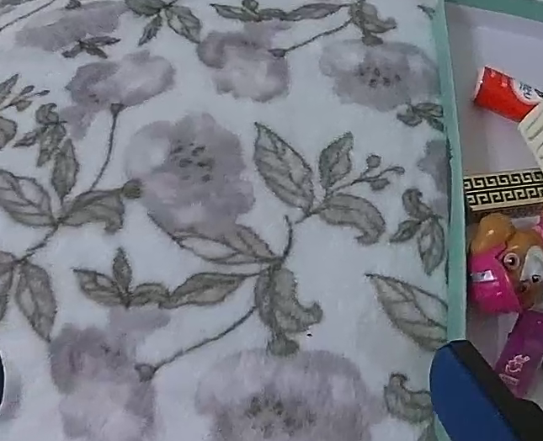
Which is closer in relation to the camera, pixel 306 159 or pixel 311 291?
pixel 311 291

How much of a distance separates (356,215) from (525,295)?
93 millimetres

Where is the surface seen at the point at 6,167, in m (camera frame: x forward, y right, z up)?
(0.268, -0.152, 0.030)

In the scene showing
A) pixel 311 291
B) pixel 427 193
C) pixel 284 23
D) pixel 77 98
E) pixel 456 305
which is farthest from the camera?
pixel 284 23

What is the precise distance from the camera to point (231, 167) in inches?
10.56

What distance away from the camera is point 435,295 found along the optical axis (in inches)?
9.35

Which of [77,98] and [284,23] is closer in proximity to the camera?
[77,98]

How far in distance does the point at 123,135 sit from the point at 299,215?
109 mm

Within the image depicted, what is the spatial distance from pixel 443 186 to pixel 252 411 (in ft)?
0.490

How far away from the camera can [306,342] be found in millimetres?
227

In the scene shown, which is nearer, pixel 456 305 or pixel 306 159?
pixel 456 305

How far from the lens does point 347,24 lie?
318mm

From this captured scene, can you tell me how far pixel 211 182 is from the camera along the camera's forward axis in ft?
0.868

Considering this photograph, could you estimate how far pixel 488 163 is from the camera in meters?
0.268

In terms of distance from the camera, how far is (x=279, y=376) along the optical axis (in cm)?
22.0

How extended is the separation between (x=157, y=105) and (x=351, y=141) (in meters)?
0.112

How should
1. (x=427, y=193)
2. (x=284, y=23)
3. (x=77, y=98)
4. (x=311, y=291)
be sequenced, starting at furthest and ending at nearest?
(x=284, y=23), (x=77, y=98), (x=427, y=193), (x=311, y=291)

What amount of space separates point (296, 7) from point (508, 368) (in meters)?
0.254

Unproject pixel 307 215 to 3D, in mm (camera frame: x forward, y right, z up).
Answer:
(256, 18, 2)

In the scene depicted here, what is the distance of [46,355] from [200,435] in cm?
8.1

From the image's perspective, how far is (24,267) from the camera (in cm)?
24.1

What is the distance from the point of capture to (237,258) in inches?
9.66

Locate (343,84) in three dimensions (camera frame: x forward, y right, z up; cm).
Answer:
(29.4, 4.3, 7.9)
